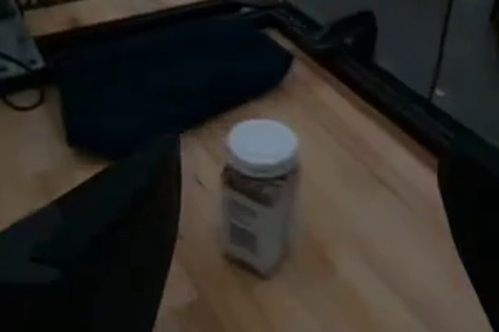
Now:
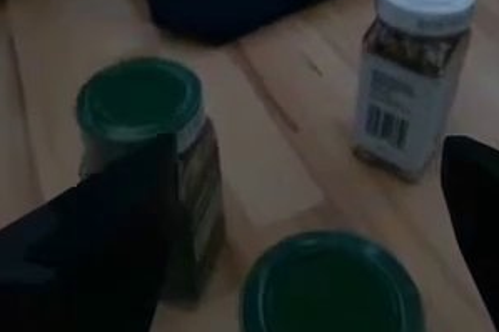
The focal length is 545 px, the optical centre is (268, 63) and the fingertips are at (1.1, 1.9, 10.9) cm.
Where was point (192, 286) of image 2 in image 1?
out of view
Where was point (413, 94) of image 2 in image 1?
[256, 217]
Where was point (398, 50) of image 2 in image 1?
[243, 185]
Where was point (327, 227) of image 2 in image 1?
[198, 319]
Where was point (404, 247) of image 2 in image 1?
out of view
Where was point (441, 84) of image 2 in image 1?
[276, 210]
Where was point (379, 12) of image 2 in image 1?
[229, 159]
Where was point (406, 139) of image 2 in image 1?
[257, 248]
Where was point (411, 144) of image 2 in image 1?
[261, 251]
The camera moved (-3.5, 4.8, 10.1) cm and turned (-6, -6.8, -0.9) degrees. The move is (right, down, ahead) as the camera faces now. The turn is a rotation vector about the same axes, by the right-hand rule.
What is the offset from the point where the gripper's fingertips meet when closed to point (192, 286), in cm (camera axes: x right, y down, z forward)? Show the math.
In image 1: out of view, so can't triangulate
Depth ≈ 23.0 cm
Right of the camera = (x - centre x) × depth / focal length = (192 - 268) × 23.0 / 545 = -3.2 cm
Down from the camera = (y - centre y) × depth / focal length = (286 - 63) × 23.0 / 545 = 9.4 cm
From the fingertips = (right, down, depth) - fingertips = (-3.2, 9.4, 23.0) - (1.1, 1.9, 10.9) = (-4.3, 7.5, 12.1) cm
Between the fingers? no
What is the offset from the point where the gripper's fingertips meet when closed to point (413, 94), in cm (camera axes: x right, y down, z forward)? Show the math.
In image 1: (256, 217)
Lens distortion: small
Corrected for the turn = (256, 217) rotated by (6, 6.8, 0.9) degrees = (318, 158)
Disparity in x = 318 - 413 = -95 px
Pixels from centre = 318 - 268 = 50 px
Depth = (focal length × move right - pixels from centre × move ahead) / disparity = (545 × (-3.5) - 50 × 10.1) / (-95) = (-1907.5 - 505) / (-95) = -2412.5 / (-95) = 25.4 cm
Right of the camera = (x - centre x) × depth / focal length = (413 - 268) × 25.4 / 545 = 6.8 cm
Down from the camera = (y - centre y) × depth / focal length = (94 - 63) × 25.4 / 545 = 1.4 cm
From the fingertips = (right, down, depth) - fingertips = (6.8, 1.4, 25.4) - (1.1, 1.9, 10.9) = (5.7, -0.5, 14.5) cm
Between the fingers? no
